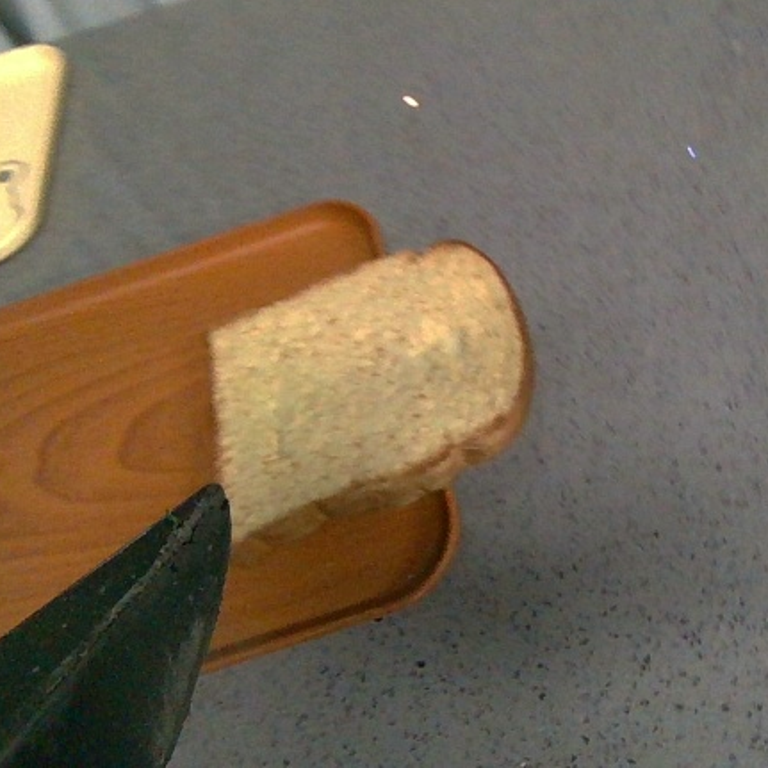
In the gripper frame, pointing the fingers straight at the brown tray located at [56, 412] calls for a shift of 21.0cm to the left and 13.1cm down.
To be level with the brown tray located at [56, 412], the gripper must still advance 20.8cm.
